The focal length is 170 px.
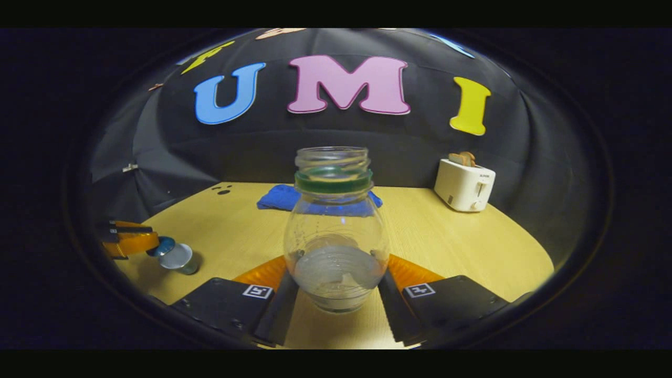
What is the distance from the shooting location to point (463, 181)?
1.352 ft

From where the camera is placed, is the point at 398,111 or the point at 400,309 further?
the point at 398,111

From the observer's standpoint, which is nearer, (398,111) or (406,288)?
(406,288)

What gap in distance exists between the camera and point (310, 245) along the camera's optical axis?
8.8 cm

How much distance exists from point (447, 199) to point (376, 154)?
1.032 feet

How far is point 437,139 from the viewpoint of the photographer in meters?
0.53

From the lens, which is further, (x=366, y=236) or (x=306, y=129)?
(x=306, y=129)

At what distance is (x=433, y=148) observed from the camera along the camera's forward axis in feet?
1.82

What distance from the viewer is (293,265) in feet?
0.31

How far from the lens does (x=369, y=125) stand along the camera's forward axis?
0.54 m

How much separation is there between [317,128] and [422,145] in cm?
39.9

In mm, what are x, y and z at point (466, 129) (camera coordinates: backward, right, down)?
(-476, 547, -348)

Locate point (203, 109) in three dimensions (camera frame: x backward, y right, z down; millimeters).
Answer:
(-485, -570, -481)

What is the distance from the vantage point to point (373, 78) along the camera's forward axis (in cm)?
42.8

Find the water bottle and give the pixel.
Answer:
(336,231)

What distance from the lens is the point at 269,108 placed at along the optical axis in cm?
52.0

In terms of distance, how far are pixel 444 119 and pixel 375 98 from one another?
28.3 centimetres
